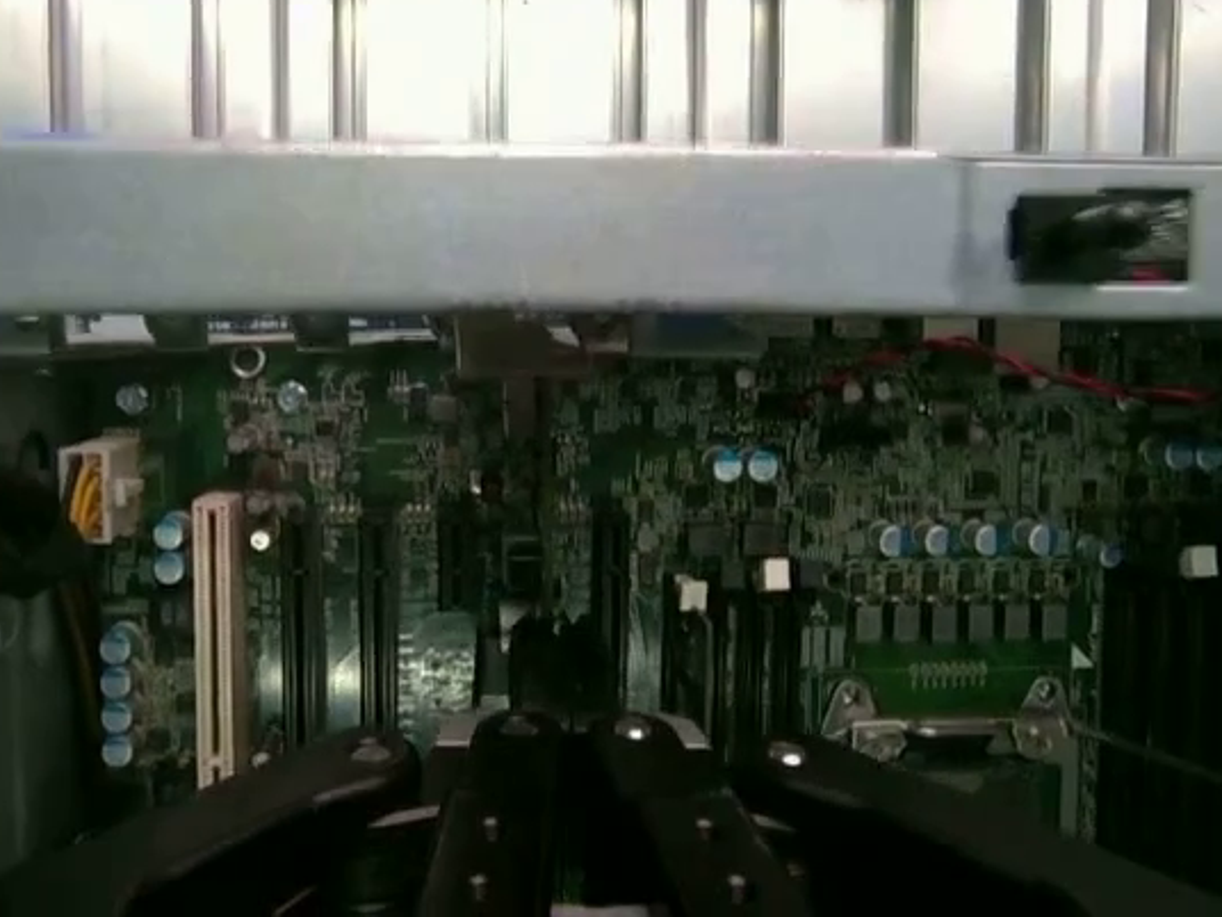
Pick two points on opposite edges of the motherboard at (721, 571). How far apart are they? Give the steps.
True size: about 27.2 cm
Edges: (102, 559), (1105, 579)
Size in the image = sqrt((1105 - 102)^2 + (579 - 559)^2) = 1003 px
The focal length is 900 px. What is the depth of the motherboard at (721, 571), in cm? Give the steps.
Depth = focal length * true size / size in the image = 900 * 27.2 / 1003 = 24.4 cm
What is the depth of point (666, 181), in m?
0.088
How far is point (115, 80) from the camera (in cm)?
24.8
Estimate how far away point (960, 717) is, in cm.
24.5
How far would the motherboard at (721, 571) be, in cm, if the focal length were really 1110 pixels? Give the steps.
Depth = focal length * true size / size in the image = 1110 * 27.2 / 1003 = 30.1 cm
